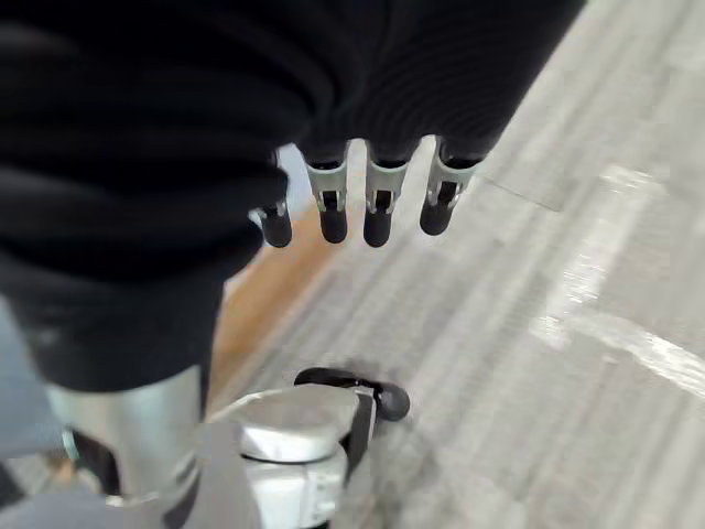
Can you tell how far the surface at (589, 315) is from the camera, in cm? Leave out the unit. 53.5
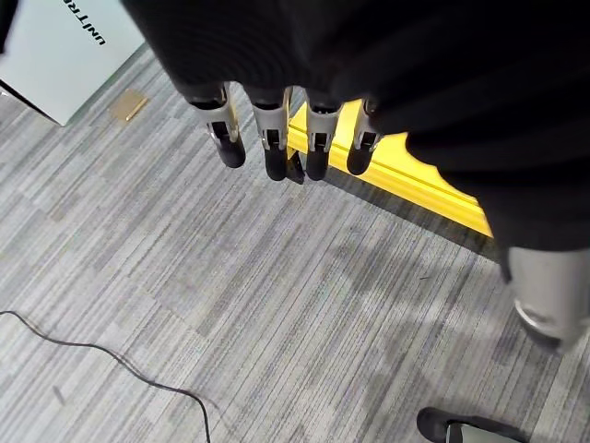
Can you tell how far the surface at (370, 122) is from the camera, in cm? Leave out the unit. 6.7
